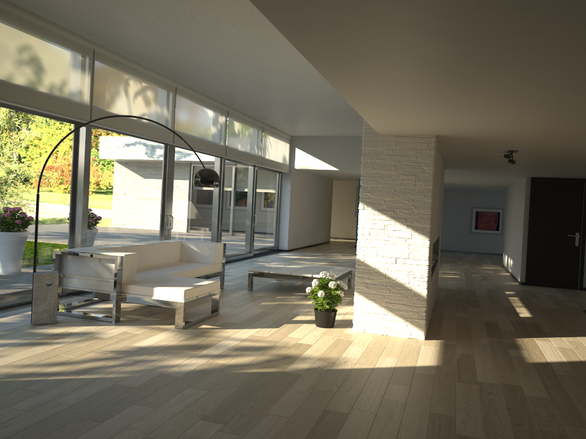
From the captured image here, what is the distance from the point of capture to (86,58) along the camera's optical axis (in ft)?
19.6

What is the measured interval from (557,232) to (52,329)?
8.20 m

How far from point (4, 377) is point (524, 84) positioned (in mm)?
3669

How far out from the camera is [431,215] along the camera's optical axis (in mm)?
4831

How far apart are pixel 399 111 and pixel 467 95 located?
66 cm

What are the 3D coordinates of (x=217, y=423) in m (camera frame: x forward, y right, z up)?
(2.78, -0.41, -1.15)

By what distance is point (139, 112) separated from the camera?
702 cm

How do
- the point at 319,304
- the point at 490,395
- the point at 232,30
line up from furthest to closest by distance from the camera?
the point at 232,30, the point at 319,304, the point at 490,395

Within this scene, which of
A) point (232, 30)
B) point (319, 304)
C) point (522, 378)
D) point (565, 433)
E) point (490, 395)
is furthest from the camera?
point (232, 30)

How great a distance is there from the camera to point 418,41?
7.24ft

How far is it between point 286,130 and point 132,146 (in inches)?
229

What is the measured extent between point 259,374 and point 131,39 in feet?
13.8

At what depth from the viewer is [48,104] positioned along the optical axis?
216 inches

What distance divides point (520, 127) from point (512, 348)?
2.02 meters

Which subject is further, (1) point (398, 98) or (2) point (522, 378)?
(2) point (522, 378)

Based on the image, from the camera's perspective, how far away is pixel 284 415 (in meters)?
2.92

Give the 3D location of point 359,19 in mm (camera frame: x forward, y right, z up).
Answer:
(1990, 261, 759)

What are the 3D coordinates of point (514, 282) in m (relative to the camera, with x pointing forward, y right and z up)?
(9.54, 4.17, -1.30)

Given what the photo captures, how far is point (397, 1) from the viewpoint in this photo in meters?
1.80

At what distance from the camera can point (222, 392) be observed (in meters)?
3.22

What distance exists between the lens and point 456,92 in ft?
10.2

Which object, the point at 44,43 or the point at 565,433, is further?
the point at 44,43
